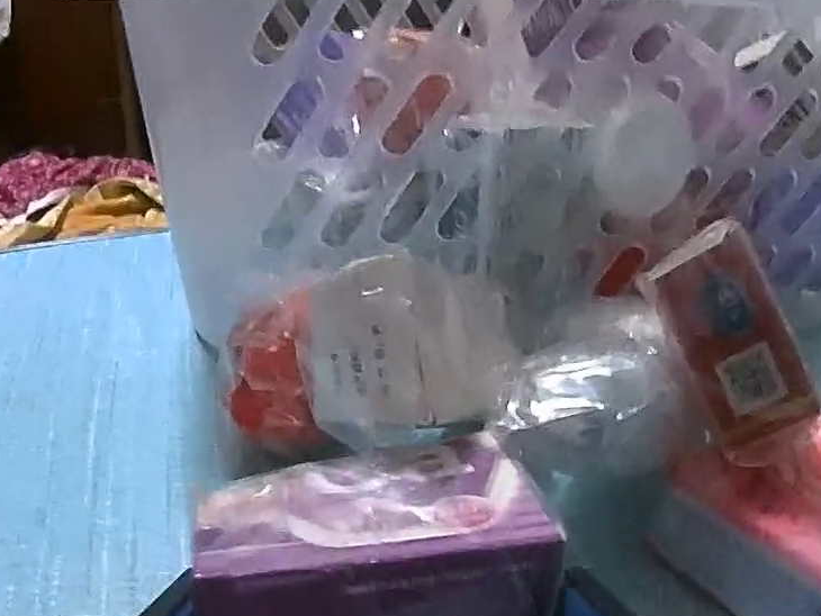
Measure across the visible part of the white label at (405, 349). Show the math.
True size: about 4.6 cm
Edges: (306, 369), (510, 329)
Size in pixels = sqrt((510 - 306)^2 + (369 - 329)^2) = 208 px
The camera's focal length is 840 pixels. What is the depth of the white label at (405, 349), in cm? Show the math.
Depth = focal length * true size / size in pixels = 840 * 4.6 / 208 = 18.6 cm
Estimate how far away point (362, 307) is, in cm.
17.5
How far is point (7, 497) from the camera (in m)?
0.205
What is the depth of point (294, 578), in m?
0.130
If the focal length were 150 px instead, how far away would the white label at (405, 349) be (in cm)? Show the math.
Depth = focal length * true size / size in pixels = 150 * 4.6 / 208 = 3.3 cm
